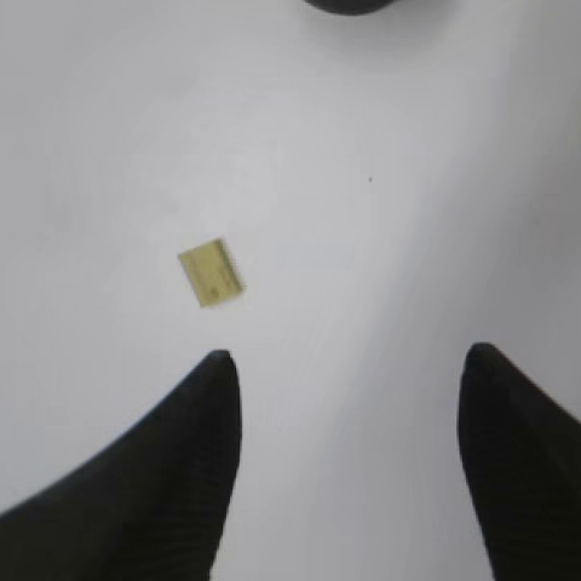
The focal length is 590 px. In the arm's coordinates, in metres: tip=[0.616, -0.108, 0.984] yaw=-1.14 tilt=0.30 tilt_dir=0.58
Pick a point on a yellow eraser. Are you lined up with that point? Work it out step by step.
Yellow eraser: pixel (213, 277)
Spot straight below the gripper: (361, 266)
Offset right in the image ≈ -0.077 m
Offset up in the image ≈ -0.005 m
Image right, in the arm's axes = (cos(yaw), sin(yaw)) = (cos(-1.14), sin(-1.14)) = (0.418, -0.909)
Image up, in the arm's axes = (-sin(yaw), cos(yaw)) = (0.909, 0.418)
Move = offset right · image right + offset up · image up = -0.077 · (0.418, -0.909) + (-0.005) · (0.909, 0.418) = (-0.037, 0.068) m
New position = tip + move = (0.616, -0.108) + (-0.037, 0.068) = (0.579, -0.040) m
Distance to move = √((-0.037)² + 0.068²) = 0.077 m
Lined up (within 0.02 m)? 0.077 ≥ 0.02, so no
